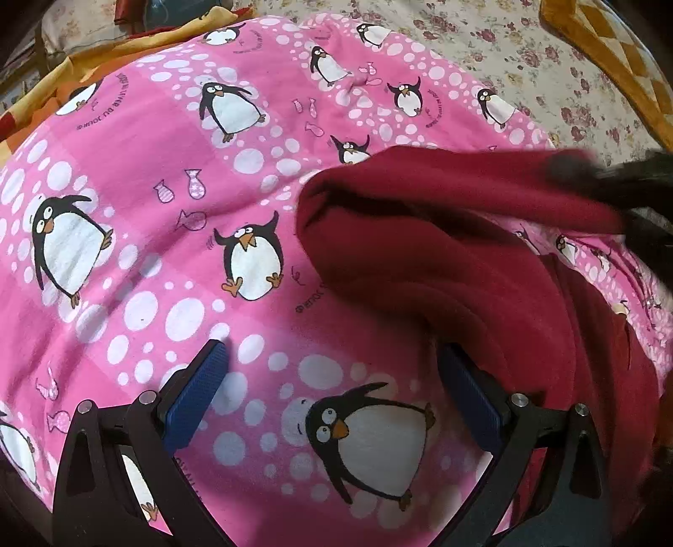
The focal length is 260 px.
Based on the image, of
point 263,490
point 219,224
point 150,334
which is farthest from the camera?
point 219,224

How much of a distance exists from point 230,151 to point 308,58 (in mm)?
153

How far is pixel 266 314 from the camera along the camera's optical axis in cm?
12.3

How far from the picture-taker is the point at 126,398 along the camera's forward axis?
0.263 ft

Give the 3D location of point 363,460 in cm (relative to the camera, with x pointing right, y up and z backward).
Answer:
(1.2, -7.2, -8.1)

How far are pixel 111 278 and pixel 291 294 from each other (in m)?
0.096

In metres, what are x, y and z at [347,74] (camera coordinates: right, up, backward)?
(0.016, 0.217, -0.217)

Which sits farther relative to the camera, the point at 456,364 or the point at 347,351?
the point at 347,351

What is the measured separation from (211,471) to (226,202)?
141 mm

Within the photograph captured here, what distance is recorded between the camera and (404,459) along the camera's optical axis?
81mm

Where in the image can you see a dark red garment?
[441, 261]

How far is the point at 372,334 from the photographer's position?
0.118 metres

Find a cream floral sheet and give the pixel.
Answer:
[525, 51]

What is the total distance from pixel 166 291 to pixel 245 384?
0.063 m

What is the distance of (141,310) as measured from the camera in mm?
103

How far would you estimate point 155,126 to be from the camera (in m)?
0.105

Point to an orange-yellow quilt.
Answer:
[622,55]

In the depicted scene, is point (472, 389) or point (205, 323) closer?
point (472, 389)

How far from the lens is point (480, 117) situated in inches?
9.22

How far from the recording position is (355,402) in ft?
0.318

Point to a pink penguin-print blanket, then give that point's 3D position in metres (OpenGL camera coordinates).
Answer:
(147,189), at (-0.098, 0.045, -0.106)
